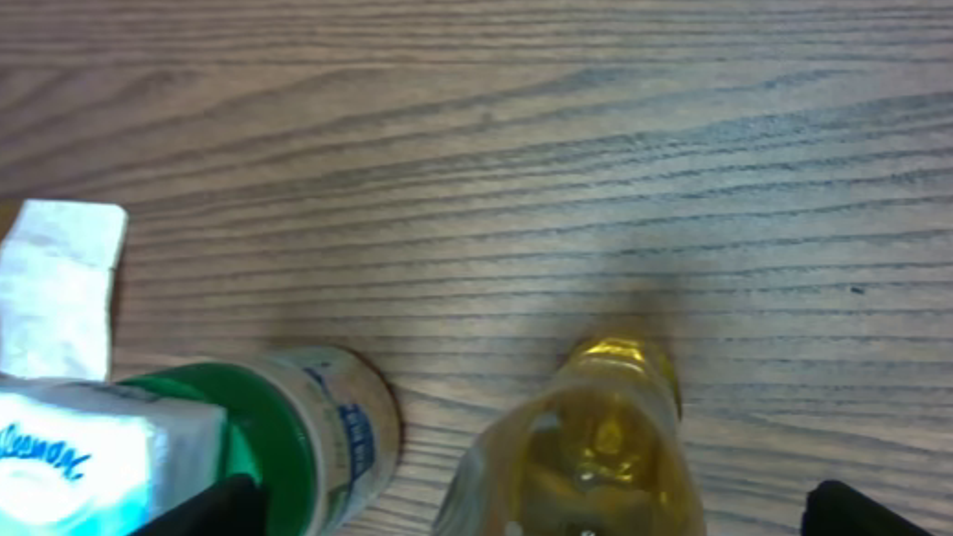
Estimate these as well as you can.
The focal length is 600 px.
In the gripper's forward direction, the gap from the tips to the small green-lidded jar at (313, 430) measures 67 millimeters.
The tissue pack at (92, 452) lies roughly 100 millimeters from the fingertips.
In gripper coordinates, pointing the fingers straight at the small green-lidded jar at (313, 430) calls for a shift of 69 millimeters left and 37 millimeters down.
